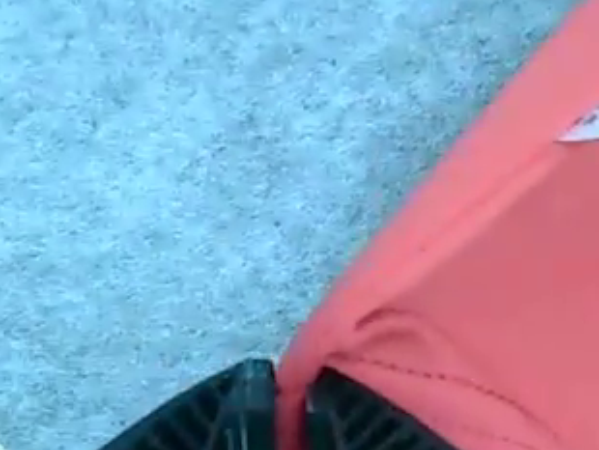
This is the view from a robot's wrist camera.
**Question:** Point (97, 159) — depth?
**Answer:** about 185 mm

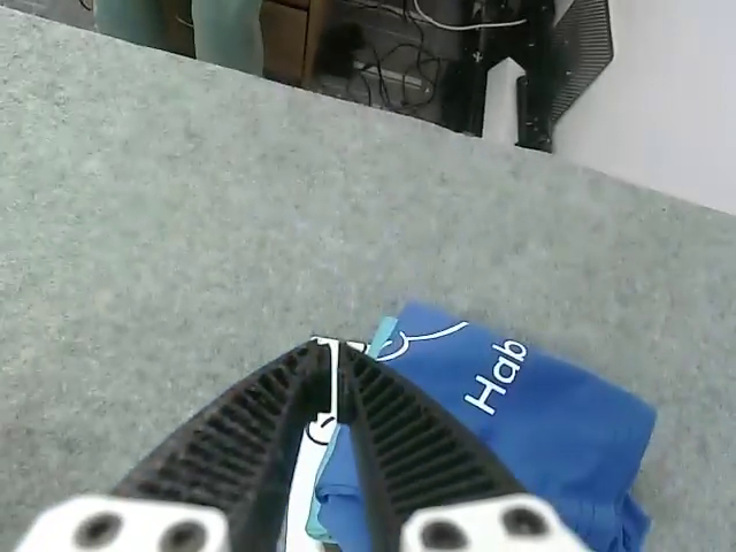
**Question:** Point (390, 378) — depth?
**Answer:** about 116 mm

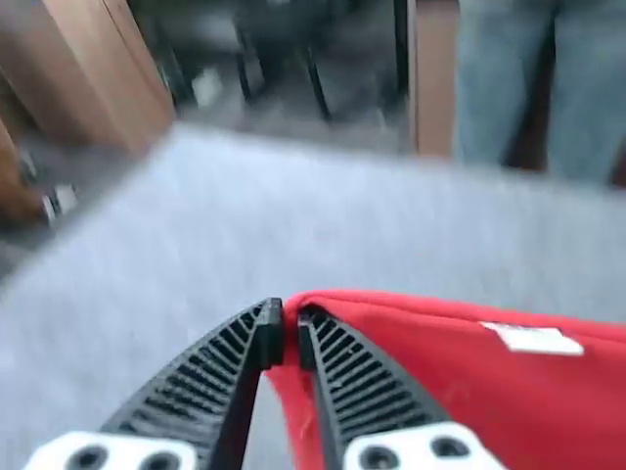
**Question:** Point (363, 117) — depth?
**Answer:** about 1590 mm

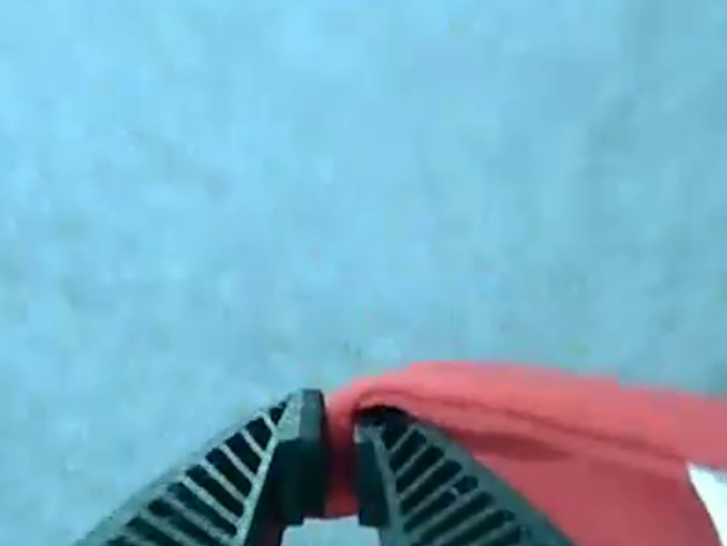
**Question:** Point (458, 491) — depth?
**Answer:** about 104 mm

